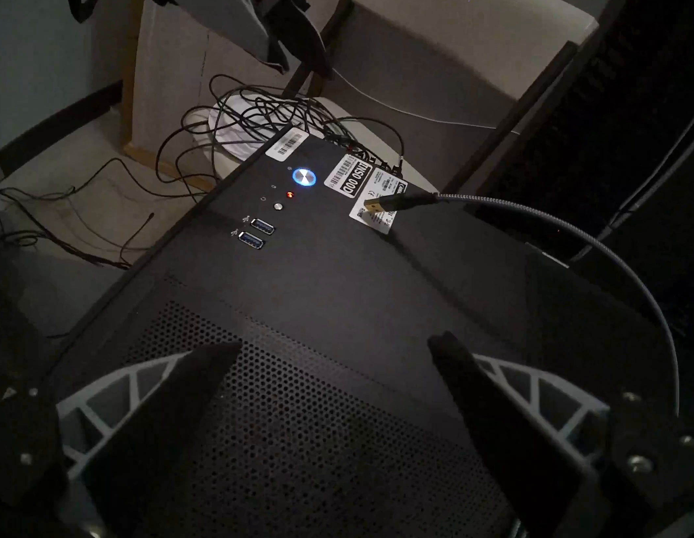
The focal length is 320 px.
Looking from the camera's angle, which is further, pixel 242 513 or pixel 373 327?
pixel 373 327

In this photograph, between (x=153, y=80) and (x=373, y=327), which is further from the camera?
(x=153, y=80)

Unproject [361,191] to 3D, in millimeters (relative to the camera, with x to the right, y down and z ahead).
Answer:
(11, -60, 244)

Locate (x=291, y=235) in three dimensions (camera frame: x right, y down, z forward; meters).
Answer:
(-0.034, -0.022, 0.199)

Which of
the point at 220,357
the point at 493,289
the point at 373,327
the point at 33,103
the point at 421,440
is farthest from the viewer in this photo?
the point at 33,103

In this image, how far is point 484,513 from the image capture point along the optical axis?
138mm

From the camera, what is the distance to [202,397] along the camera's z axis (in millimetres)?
98

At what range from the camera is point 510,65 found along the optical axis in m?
0.53

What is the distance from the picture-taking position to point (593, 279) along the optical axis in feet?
1.26

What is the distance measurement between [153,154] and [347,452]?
1.28m

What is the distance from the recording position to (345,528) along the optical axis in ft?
0.39

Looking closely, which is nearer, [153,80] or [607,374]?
[607,374]

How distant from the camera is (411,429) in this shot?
153 mm

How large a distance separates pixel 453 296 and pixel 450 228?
2.59 inches

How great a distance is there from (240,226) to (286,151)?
0.09 m

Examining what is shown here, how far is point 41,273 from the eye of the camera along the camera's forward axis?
2.236 feet

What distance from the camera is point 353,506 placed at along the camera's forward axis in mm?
126

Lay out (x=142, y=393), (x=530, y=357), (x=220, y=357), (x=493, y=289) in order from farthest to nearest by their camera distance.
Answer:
(x=493, y=289)
(x=530, y=357)
(x=220, y=357)
(x=142, y=393)

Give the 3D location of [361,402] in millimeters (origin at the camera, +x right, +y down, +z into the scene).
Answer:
(7, 65, 154)

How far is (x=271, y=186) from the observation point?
21.8 cm

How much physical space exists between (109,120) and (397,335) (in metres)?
1.52

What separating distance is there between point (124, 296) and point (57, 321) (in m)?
0.77

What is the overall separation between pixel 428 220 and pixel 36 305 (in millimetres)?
912
